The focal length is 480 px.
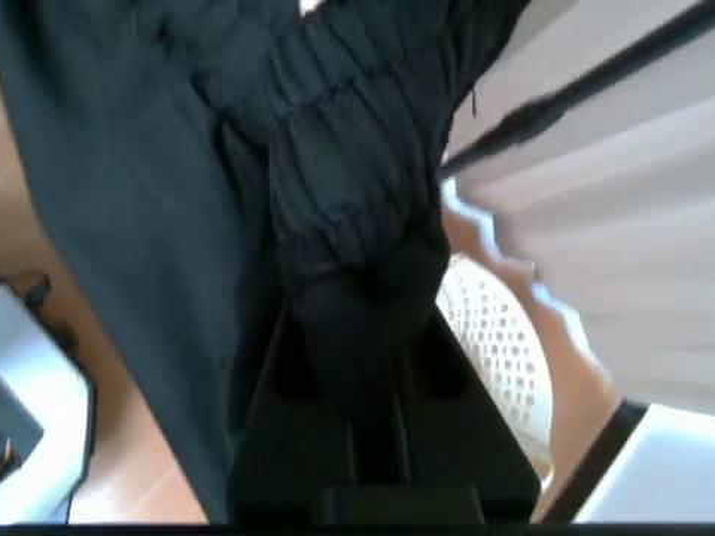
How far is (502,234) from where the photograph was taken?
1.41 m

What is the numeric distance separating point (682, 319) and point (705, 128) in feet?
1.67

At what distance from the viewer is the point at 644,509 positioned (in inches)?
48.14

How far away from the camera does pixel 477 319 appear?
1199 millimetres

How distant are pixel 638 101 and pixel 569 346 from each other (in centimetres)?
87.1

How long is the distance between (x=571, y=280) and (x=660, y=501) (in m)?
0.57

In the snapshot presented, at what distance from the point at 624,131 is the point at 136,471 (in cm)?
121.2

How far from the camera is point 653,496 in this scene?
1235 millimetres

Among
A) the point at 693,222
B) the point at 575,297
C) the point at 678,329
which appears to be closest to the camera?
the point at 693,222

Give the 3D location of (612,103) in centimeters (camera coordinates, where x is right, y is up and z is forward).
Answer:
(44.7, 29.1, 88.4)

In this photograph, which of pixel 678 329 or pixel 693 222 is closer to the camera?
pixel 693 222

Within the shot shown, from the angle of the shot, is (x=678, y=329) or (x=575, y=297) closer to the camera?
(x=678, y=329)

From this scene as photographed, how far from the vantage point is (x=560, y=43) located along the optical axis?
87.2 centimetres

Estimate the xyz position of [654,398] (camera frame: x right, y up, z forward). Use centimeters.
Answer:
(84.8, -37.5, 144.7)

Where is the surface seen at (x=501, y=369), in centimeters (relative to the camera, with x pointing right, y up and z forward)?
(33.6, -24.4, 117.3)

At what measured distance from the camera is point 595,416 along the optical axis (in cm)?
152.2

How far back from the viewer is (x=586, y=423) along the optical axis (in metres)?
1.51

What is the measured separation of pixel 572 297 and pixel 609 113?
2.132 ft

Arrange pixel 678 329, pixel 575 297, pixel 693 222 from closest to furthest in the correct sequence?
1. pixel 693 222
2. pixel 678 329
3. pixel 575 297

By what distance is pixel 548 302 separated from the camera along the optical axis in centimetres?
151.1

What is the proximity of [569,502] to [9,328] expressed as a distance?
4.708ft

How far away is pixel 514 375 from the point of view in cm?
113.4

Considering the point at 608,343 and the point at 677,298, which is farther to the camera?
the point at 608,343
